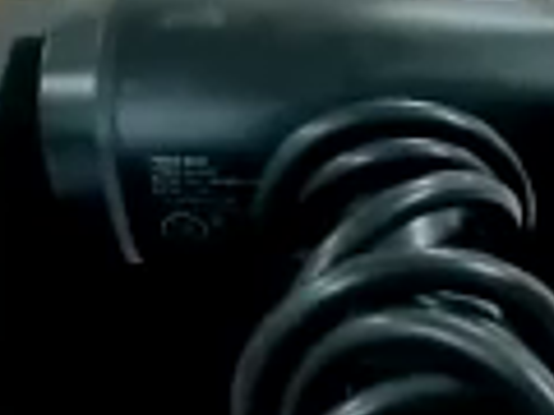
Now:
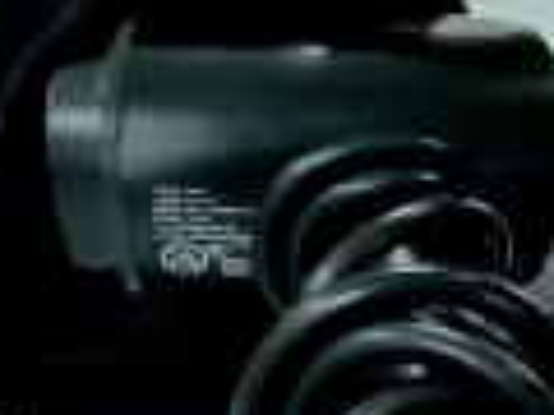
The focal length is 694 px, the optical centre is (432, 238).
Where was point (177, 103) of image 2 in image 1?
moved
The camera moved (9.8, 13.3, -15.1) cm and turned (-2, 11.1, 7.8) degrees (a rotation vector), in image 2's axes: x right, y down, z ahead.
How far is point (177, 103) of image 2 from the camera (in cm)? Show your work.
In image 1: it moved, so can't triangulate
Depth ≈ 14.0 cm
